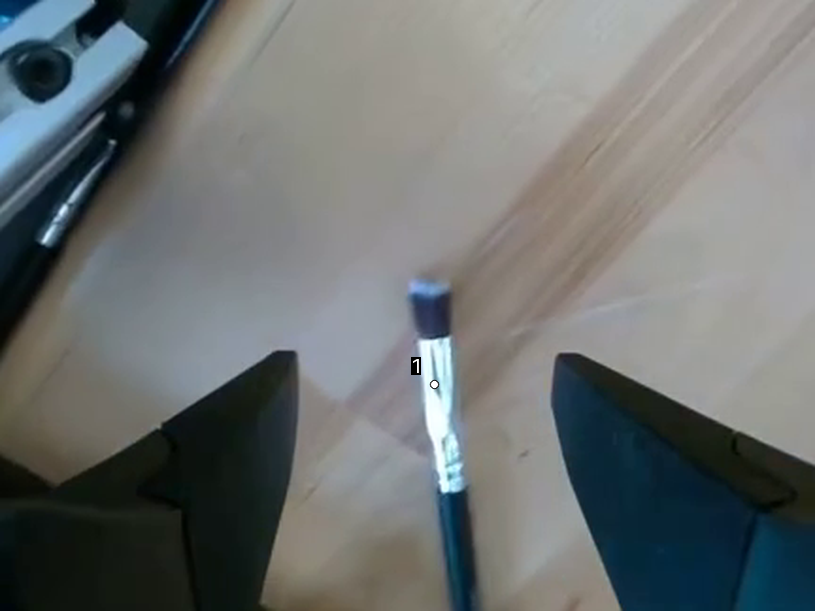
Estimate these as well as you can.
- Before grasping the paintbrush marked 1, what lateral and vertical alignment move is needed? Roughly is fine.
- right: 0 centimeters; down: 2 centimeters
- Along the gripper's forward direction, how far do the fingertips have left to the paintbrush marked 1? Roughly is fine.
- 3 centimeters
